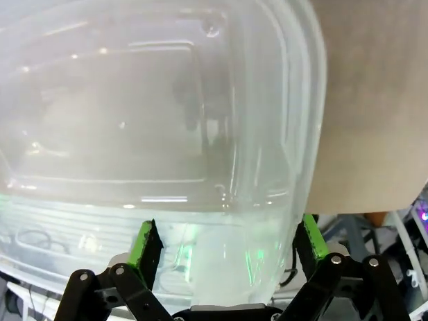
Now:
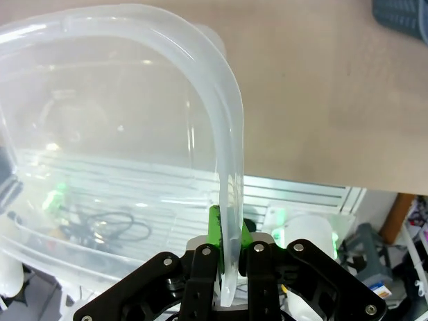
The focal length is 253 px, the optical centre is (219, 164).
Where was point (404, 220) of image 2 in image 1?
hidden
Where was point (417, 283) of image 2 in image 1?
[409, 273]
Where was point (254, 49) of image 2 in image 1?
out of view
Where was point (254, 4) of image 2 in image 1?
out of view
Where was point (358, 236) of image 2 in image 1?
[340, 220]
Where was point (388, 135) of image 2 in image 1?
[251, 117]
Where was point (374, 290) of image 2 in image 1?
hidden
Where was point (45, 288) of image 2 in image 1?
hidden
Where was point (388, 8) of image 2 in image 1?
out of view
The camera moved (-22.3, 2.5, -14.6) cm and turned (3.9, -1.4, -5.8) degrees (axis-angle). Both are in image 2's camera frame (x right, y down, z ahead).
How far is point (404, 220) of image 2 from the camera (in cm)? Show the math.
Same point in image 1: hidden, so can't triangulate
Estimated depth ≈ 142.9 cm
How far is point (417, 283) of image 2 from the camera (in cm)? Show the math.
Same point in image 1: (409, 273)
Lens distortion: too large to triangulate
Estimated depth ≈ 105.6 cm
